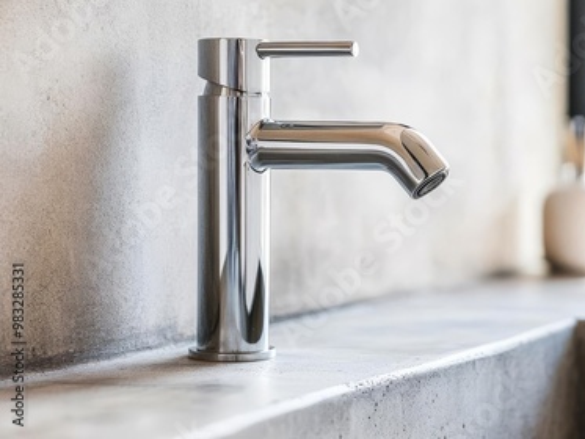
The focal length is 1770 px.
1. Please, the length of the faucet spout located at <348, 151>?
11.6 centimetres.
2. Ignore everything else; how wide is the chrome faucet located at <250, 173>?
13.4 centimetres.
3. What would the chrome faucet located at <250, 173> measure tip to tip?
19.7 centimetres.
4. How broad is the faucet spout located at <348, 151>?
2.6 centimetres.
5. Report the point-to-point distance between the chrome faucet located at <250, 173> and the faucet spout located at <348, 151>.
6.7 centimetres.
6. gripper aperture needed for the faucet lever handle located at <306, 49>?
0.8 centimetres.
